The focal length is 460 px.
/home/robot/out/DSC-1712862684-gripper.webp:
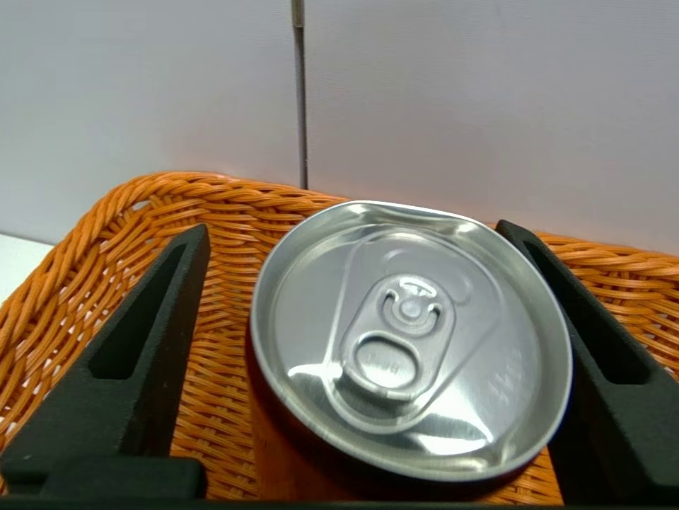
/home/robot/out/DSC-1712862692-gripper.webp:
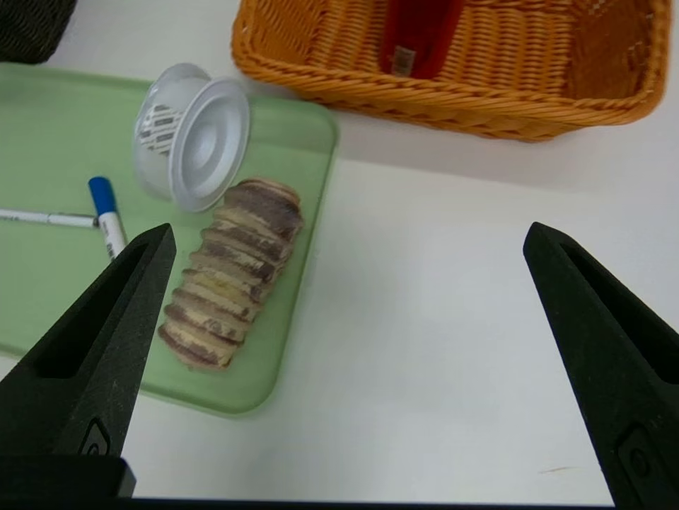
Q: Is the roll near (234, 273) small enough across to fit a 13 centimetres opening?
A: Yep
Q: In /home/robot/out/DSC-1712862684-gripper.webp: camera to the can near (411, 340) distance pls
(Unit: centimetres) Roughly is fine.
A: 8 centimetres
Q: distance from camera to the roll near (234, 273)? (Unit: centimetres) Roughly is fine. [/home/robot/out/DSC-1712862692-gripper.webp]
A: 33 centimetres
